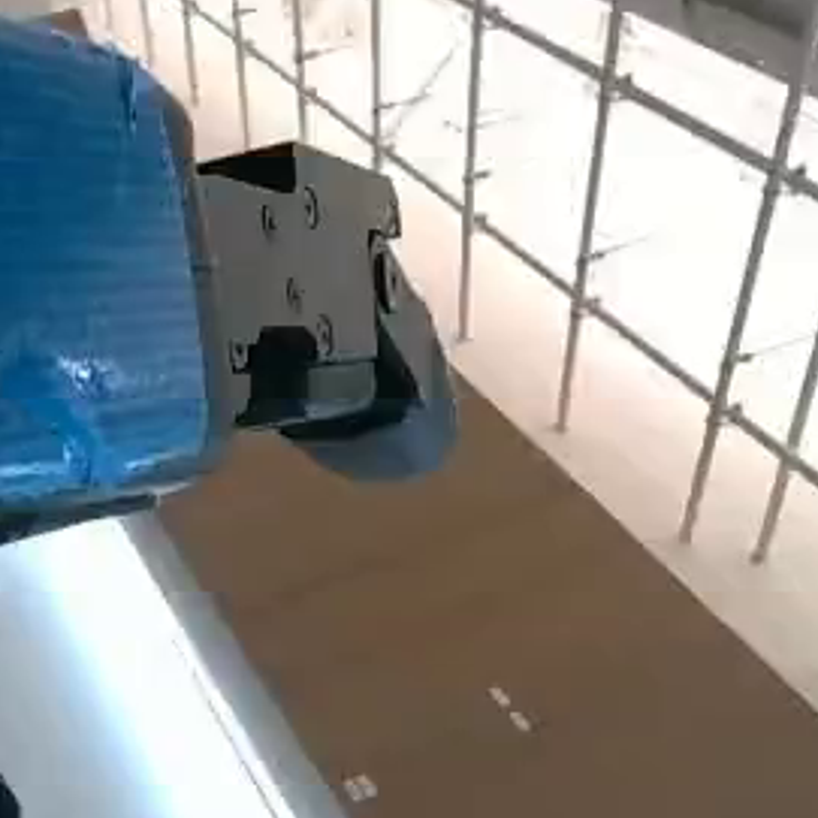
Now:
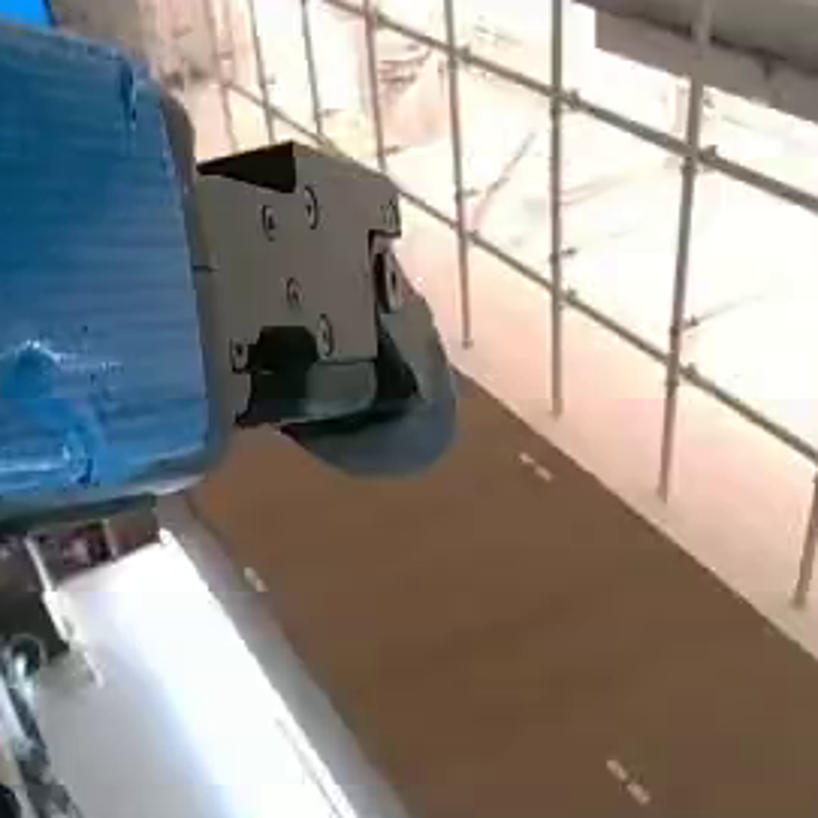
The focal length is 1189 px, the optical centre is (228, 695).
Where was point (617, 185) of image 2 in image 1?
[533, 109]
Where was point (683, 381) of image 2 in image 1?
[587, 315]
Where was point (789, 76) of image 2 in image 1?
[707, 9]
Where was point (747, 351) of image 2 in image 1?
[650, 288]
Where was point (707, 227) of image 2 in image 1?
[619, 158]
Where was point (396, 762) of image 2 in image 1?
[286, 682]
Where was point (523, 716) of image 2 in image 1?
[412, 642]
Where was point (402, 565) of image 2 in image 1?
[301, 485]
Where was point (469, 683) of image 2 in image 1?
[361, 607]
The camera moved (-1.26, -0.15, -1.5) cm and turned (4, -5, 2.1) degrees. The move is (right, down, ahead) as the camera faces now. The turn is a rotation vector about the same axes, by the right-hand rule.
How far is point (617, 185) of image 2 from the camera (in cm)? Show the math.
Same point in image 1: (533, 109)
Lens distortion: small
Without the rotation = (533, 109) rotated by (-4, 5, -2.1) degrees = (614, 183)
Shift in x = 614 − 617 = -3 px, too small to triangulate
Depth ≈ 316.8 cm
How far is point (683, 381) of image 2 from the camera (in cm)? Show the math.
Same point in image 1: (587, 315)
Lens distortion: small
Without the rotation = (587, 315) rotated by (-4, 5, -2.1) degrees = (682, 380)
Shift in x = 682 − 683 = -1 px, too small to triangulate
Depth ≈ 304.0 cm
